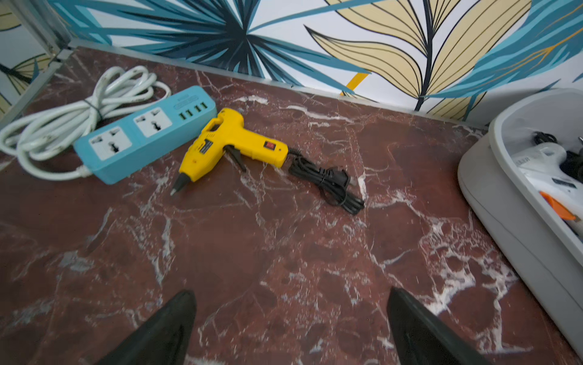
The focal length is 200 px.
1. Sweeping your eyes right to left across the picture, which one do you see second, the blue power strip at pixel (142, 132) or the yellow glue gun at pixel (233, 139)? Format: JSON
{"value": "the blue power strip"}
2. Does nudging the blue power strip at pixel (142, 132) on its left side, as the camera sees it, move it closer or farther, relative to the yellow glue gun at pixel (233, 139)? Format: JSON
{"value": "closer"}
